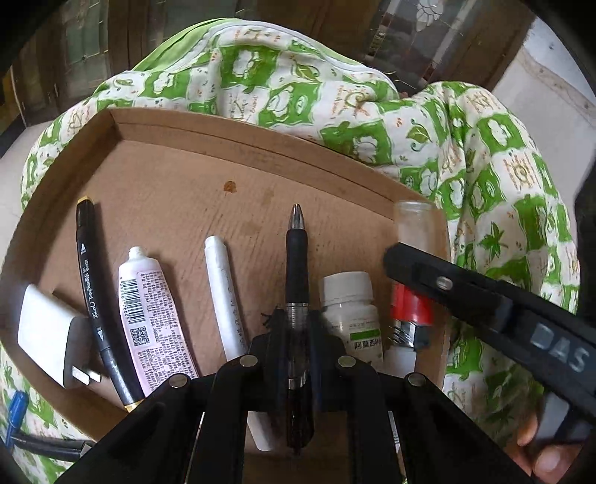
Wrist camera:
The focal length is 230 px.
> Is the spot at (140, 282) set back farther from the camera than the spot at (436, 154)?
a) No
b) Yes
a) No
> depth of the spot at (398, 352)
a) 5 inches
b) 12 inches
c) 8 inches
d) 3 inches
a) 5 inches
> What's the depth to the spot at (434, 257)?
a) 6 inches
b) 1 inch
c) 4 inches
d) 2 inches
c) 4 inches
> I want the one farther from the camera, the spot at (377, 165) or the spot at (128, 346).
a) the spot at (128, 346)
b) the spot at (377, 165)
b) the spot at (377, 165)
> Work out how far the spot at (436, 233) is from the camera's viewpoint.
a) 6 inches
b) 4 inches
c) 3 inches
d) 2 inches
a) 6 inches
